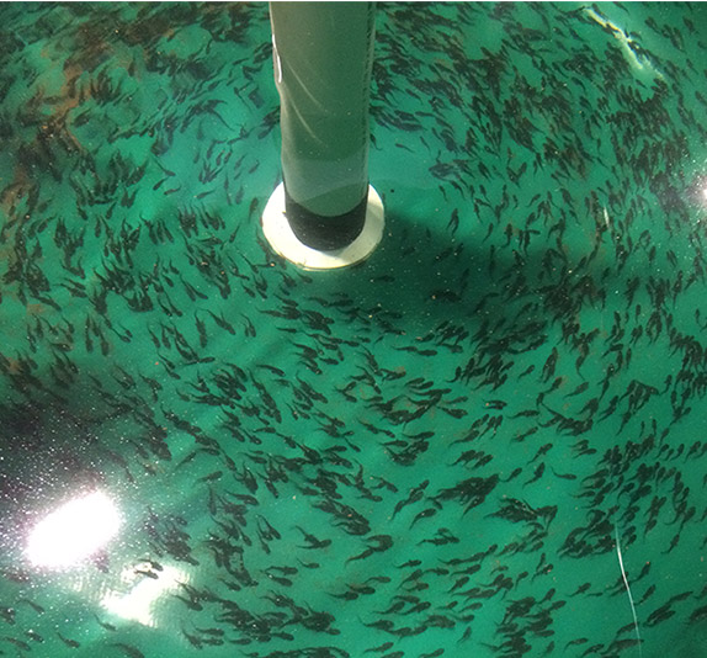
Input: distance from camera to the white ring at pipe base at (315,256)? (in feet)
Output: The camera is 5.1 feet from the white ring at pipe base at (315,256).
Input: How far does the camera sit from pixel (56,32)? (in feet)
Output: Maybe 5.5 feet.
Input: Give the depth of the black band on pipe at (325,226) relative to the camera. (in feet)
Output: About 4.9 feet.
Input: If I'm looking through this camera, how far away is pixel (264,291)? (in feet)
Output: It's roughly 5.1 feet from the lens.
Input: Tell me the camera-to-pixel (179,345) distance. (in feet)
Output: About 5.0 feet.
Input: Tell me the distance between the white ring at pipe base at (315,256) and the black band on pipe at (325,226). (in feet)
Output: That's roughly 0.2 feet.
